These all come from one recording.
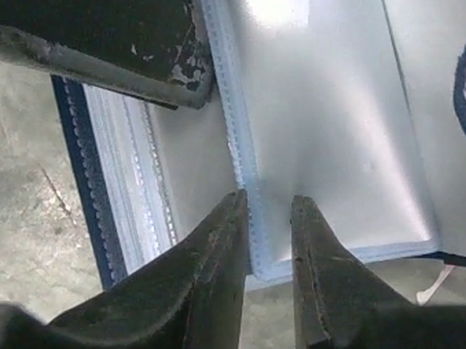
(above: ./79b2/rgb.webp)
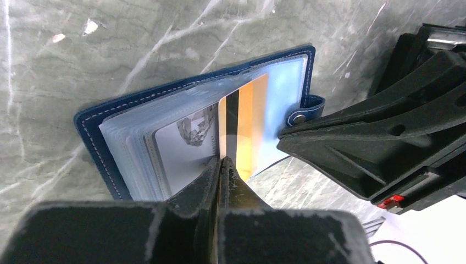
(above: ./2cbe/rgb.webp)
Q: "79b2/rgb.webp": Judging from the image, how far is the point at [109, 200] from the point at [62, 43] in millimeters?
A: About 80 mm, straight-line.
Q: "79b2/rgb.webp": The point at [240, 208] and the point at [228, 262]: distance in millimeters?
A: Around 31 mm.
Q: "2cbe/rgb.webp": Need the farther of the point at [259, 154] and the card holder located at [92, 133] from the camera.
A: My answer is the point at [259, 154].
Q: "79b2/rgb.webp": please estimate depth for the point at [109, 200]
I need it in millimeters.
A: The camera is 168 mm from the point at [109, 200].
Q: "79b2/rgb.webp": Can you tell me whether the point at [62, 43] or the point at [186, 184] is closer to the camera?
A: Pretty sure it's the point at [62, 43].
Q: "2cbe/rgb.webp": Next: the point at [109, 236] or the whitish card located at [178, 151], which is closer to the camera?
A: The closer one is the point at [109, 236].
